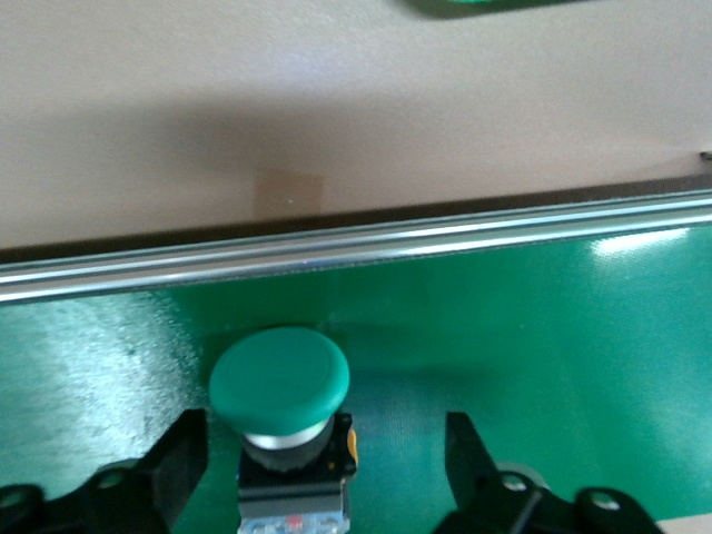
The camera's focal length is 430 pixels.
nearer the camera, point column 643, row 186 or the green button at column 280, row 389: the green button at column 280, row 389
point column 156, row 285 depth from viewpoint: 4.9in
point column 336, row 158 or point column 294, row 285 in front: point column 294, row 285
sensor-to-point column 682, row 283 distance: 5.7in
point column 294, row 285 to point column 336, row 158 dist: 3.0in
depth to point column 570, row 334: 5.8in
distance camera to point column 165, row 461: 4.6in
